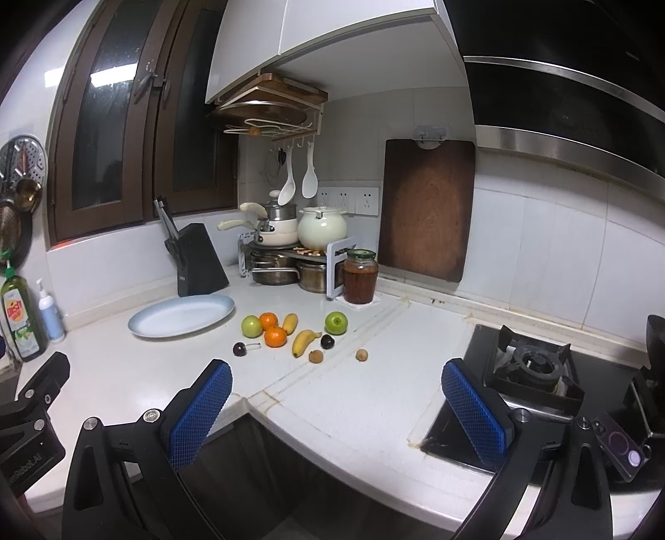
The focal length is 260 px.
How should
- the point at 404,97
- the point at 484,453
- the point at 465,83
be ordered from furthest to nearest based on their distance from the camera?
1. the point at 404,97
2. the point at 465,83
3. the point at 484,453

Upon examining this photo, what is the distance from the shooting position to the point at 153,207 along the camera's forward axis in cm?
67.5

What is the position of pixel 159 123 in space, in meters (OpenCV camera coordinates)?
(-0.598, -0.550, 0.581)

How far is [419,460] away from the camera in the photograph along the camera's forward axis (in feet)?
0.861

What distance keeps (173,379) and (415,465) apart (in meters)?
0.423

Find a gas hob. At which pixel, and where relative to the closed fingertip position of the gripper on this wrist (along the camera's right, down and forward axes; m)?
(536, 370), offset (0.374, 0.122, 0.222)

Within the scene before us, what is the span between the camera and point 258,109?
0.544 metres

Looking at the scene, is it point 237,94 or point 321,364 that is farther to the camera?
point 237,94

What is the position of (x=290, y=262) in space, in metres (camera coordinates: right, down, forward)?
(-0.151, -0.077, 0.841)

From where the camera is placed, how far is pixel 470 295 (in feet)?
2.174

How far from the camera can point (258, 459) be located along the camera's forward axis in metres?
0.440

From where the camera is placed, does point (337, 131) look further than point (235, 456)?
Yes

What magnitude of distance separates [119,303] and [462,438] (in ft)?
3.000

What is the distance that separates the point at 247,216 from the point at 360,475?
932mm

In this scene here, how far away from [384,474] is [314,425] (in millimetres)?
123

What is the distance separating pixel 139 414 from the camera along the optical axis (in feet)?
0.926

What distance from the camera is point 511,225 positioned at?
0.538 meters

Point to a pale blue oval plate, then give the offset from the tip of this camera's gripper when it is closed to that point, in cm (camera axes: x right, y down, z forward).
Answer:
[182,316], offset (-42.1, 4.7, 47.7)

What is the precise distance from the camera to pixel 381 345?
1.752ft
